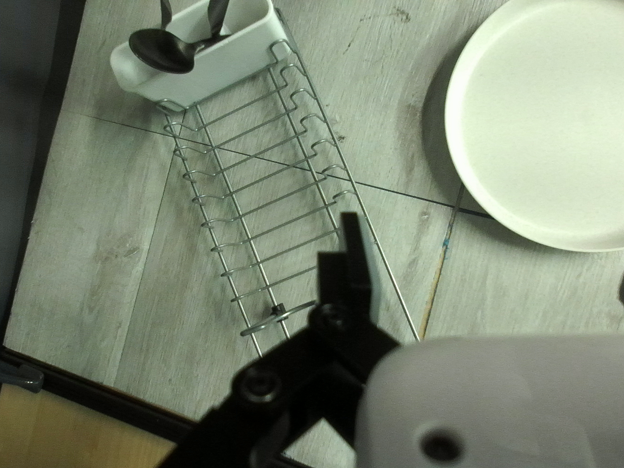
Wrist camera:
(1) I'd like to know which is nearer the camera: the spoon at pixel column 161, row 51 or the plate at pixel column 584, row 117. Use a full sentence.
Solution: Of the spoon at pixel column 161, row 51 and the plate at pixel column 584, row 117, the lower depth value goes to the spoon.
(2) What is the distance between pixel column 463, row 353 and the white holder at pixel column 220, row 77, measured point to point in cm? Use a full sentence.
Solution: Taking depth into account, pixel column 463, row 353 and the white holder at pixel column 220, row 77 are 44.1 centimetres apart.
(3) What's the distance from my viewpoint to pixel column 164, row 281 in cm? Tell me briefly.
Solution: Pixel column 164, row 281 sits 52.7 centimetres from the camera.
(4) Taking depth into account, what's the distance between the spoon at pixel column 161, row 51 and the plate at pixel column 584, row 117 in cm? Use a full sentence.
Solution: The Euclidean distance from the spoon at pixel column 161, row 51 to the plate at pixel column 584, row 117 measures 38.1 centimetres.
